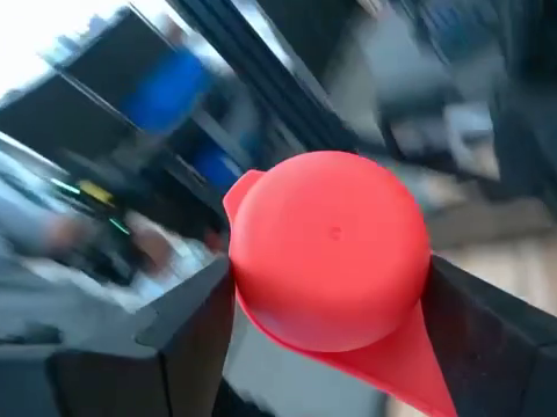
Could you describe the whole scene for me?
A smooth red object with a round face sits between two dark gripper fingers in the foreground. Behind it is a blurry, tilted indoor space with dark furniture or equipment and some patches of blue. Bright light comes in at the upper left, and there seems to be a person's hand on the left side.
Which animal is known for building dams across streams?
Beavers are known for building dams across streams.
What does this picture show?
It shows a dark gripper holding a rounded red object in front of a blurry indoor background.
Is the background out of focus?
Yes, the background is quite blurry.
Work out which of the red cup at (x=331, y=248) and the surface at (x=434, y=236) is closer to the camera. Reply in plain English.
The red cup at (x=331, y=248) is closer.
